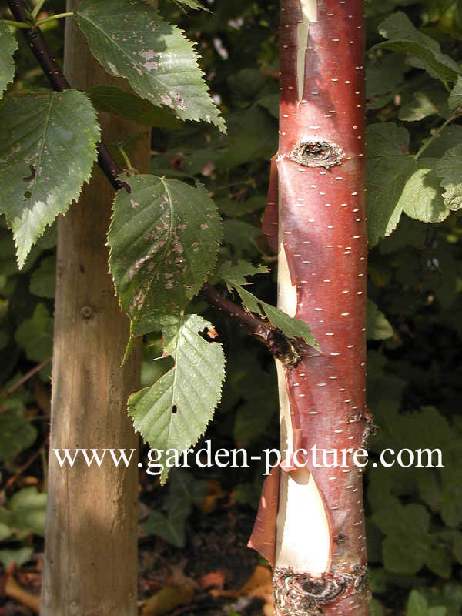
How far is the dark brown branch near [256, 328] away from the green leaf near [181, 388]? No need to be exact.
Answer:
5 centimetres.
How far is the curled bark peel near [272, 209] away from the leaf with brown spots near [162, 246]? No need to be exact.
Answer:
8 centimetres.
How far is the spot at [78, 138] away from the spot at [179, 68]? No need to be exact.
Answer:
6 centimetres.
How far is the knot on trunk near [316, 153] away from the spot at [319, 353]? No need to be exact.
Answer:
10 centimetres.
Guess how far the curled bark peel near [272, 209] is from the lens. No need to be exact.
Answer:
52 centimetres.
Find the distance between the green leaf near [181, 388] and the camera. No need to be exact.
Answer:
49 centimetres.
